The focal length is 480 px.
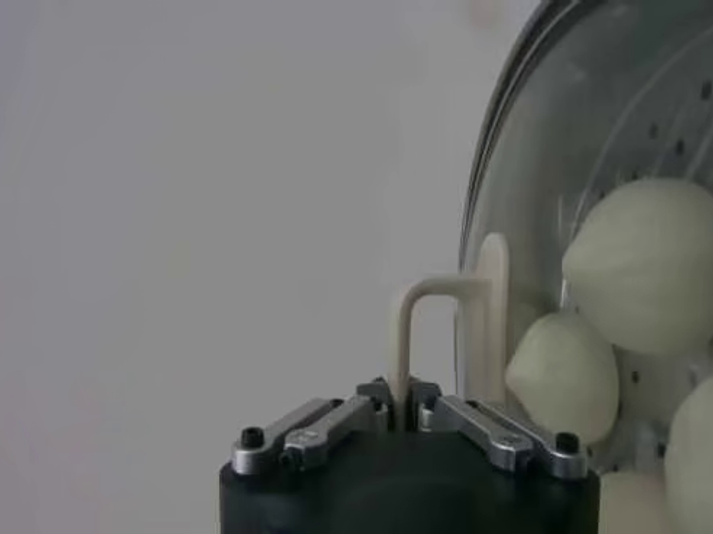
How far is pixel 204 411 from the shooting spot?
1.666 ft

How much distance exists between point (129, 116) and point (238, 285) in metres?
0.20

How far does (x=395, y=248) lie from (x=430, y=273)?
0.150ft

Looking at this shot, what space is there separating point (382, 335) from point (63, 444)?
0.35m

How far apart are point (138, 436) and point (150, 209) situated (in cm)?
23.7

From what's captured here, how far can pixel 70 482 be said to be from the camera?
50.7 centimetres

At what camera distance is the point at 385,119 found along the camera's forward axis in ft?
1.64

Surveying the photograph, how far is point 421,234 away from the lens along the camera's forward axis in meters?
0.51

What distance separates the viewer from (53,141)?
491 millimetres

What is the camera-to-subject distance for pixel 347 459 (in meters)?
0.16

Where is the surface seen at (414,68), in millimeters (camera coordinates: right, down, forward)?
(61, -208, 500)

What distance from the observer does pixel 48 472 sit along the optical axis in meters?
0.51

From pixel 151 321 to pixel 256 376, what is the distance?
123mm

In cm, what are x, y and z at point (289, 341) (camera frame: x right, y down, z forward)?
(-7.0, 7.9, 50.8)

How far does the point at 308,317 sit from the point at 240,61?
27.1cm

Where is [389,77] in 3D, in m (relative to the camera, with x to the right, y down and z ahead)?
(0.035, -0.198, 0.499)

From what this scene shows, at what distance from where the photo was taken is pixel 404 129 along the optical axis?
1.647 feet

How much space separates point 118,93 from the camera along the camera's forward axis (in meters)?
0.49
